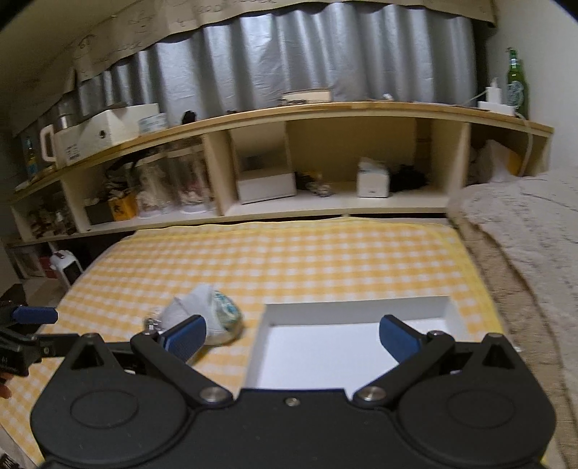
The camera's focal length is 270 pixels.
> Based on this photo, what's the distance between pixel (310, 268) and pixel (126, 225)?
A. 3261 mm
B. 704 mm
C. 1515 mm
B.
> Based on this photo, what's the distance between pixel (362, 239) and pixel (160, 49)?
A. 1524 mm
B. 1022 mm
B.
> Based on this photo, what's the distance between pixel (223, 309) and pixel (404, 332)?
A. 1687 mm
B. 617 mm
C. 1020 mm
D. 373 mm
D.
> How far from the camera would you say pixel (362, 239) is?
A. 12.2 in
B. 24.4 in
B.
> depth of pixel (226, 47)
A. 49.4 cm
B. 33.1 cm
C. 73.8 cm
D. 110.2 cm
C.
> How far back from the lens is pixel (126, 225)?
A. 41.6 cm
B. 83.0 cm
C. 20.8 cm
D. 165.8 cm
B.
